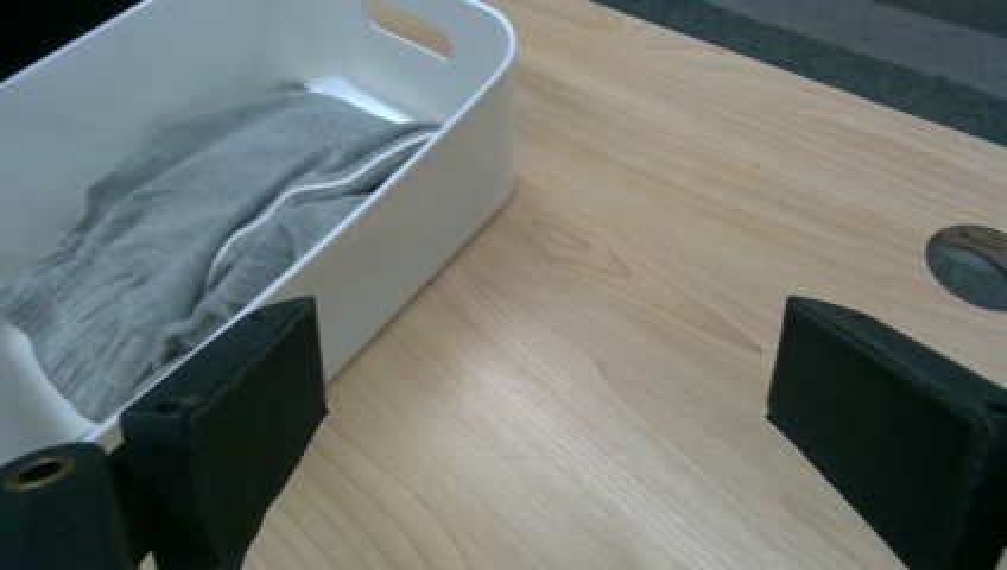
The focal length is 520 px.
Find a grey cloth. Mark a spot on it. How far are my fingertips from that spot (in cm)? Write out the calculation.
Where the fingertips would meet: pixel (542, 314), depth ≈ 11.2 cm
Grey cloth: pixel (243, 181), depth ≈ 27.5 cm
Forward = object depth − fingertip depth = 27.5 − 11.2 = 16.3 cm
Right of the fingertips ≈ -14.7 cm
Down from the fingertips ≈ -6.2 cm
Distance = √(forward² + right² + down²) = √(16.3² + (-14.7)² + (-6.2)²) = 22.8 cm
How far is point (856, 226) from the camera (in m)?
0.27
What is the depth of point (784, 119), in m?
0.31
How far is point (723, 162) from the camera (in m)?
0.30
